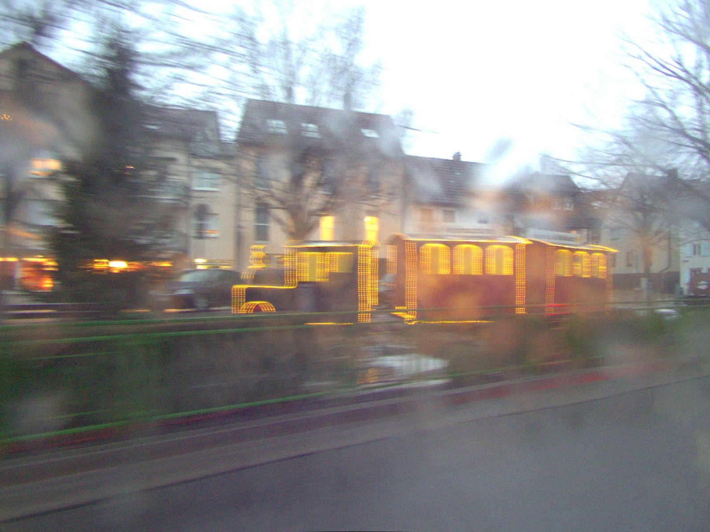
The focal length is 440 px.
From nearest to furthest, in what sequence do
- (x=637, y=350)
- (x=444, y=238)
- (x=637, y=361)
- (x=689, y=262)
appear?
(x=637, y=361)
(x=637, y=350)
(x=444, y=238)
(x=689, y=262)

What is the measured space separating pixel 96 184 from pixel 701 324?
45.5 feet

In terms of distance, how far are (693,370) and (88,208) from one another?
41.4 feet

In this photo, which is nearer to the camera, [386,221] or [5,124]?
[5,124]

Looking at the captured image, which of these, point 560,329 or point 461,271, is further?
point 461,271

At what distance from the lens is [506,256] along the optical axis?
10.7 meters

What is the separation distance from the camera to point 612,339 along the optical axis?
7513 millimetres

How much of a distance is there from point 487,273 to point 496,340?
14.5 ft

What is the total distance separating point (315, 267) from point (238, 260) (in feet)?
53.2

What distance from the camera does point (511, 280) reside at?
10.7 meters

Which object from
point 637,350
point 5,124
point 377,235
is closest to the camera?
point 5,124

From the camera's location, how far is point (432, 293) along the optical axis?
10.3 meters

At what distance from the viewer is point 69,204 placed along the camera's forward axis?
10338 millimetres

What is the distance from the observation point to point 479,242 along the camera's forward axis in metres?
10.6

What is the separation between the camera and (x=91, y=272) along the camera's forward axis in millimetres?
10711

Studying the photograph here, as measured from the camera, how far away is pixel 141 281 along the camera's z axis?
1155 cm

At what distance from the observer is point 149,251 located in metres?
12.1

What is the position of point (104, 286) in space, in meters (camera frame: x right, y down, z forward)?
(-5.58, 0.44, 9.81)

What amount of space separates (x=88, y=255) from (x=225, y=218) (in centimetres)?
1571

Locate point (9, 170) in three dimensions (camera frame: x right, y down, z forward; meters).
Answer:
(-4.89, -1.30, 6.23)

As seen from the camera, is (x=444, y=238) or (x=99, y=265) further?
(x=99, y=265)

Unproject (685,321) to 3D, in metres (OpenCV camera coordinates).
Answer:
(6.42, 1.03, 8.41)

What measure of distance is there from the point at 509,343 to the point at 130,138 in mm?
5672
